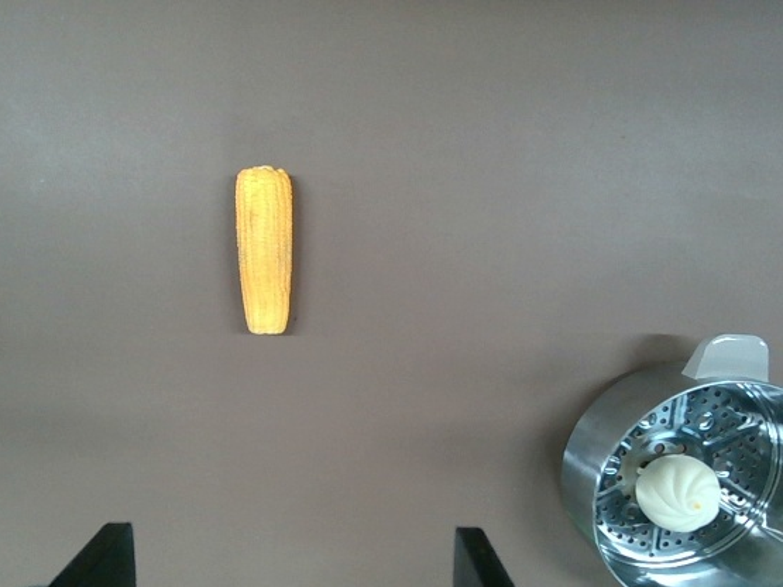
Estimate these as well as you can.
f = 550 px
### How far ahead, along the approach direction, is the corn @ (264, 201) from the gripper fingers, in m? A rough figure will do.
0.34m ahead.

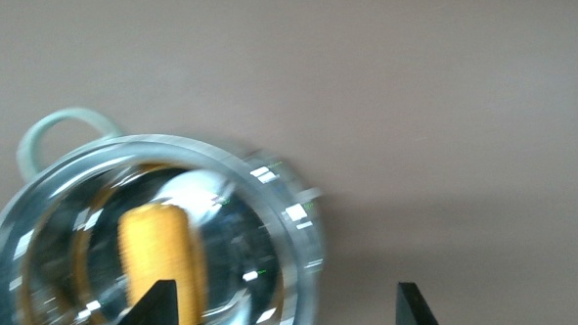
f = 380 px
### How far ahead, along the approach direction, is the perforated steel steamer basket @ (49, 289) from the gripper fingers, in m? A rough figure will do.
0.12m ahead.

